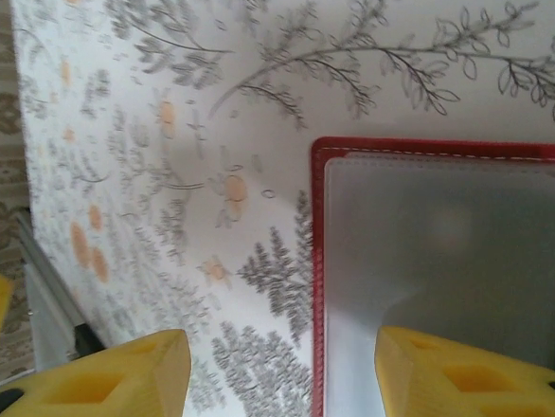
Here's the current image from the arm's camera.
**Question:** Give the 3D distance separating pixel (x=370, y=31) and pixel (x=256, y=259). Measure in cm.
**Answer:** Best guess: 9.3 cm.

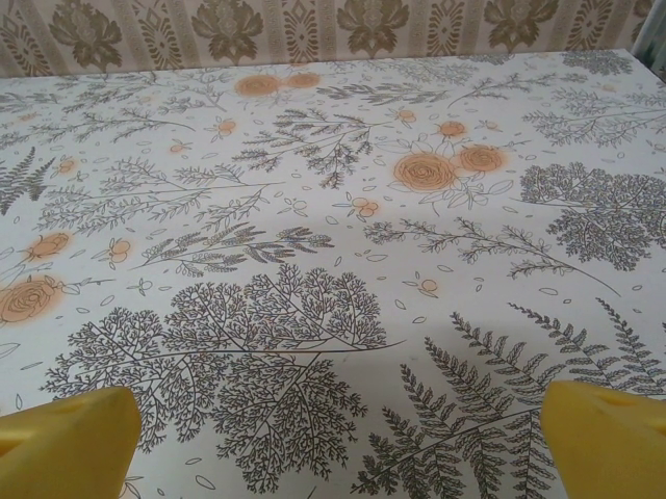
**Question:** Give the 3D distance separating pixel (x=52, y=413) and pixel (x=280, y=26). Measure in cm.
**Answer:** Best guess: 39.8 cm.

